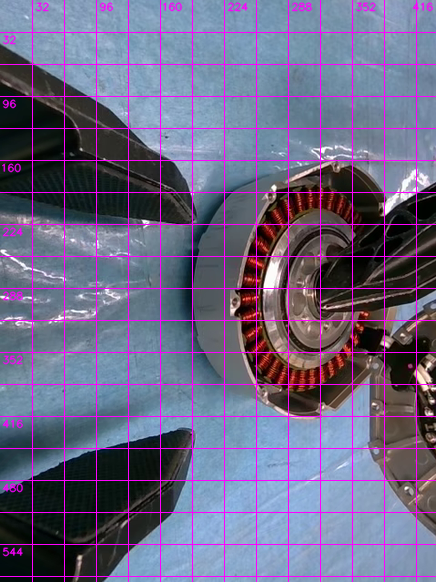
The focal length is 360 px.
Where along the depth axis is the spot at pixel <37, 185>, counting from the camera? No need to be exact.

Judging by eye, the spot at pixel <37, 185> is 7 centimeters from the camera.

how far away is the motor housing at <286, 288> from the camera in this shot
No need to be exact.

Relative to the camera, the motor housing at <286, 288> sits at a depth of 13 centimeters.

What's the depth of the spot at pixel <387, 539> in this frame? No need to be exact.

From where the picture was taken, the spot at pixel <387, 539> is about 26 centimeters away.

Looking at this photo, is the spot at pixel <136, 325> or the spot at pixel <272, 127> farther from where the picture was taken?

Checking the spot at pixel <136, 325> against the spot at pixel <272, 127>, the farther from the camera turns out to be the spot at pixel <272, 127>.

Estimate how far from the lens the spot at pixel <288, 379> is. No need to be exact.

The scene depth at the spot at pixel <288, 379> is 13 centimeters.

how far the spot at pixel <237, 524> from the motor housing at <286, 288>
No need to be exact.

The 3D distance between the spot at pixel <237, 524> and the motor housing at <286, 288> comes to 12 centimeters.

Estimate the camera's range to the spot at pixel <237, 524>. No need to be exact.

From where the picture was taken, the spot at pixel <237, 524> is about 17 centimeters away.

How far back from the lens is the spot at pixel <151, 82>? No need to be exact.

Looking through the camera, the spot at pixel <151, 82> is about 11 centimeters away.

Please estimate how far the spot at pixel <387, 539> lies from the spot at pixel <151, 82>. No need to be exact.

The straight-line distance between the spot at pixel <387, 539> and the spot at pixel <151, 82> is 32 centimeters.

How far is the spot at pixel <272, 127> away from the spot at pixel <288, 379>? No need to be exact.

The 3D distance between the spot at pixel <272, 127> and the spot at pixel <288, 379> comes to 10 centimeters.

